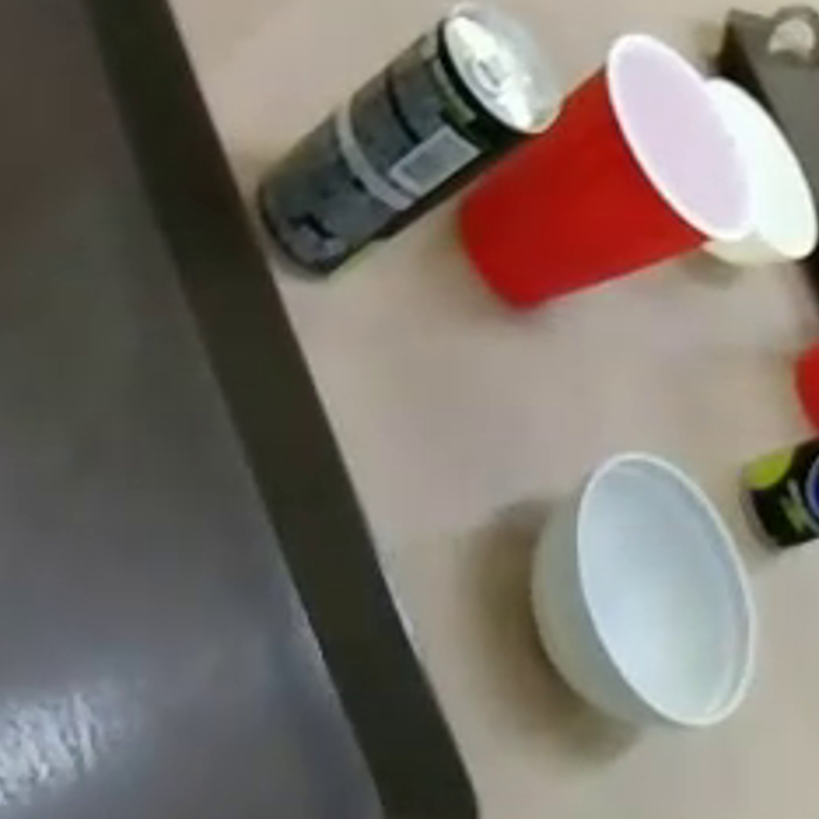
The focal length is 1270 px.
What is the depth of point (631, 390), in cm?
64.7
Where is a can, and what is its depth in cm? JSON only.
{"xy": [474, 89], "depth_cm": 39.8}
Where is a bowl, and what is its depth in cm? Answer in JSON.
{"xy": [645, 603], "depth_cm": 54.7}
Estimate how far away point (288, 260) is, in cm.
47.4
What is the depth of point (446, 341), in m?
0.544
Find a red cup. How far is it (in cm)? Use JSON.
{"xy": [635, 176], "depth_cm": 50.7}
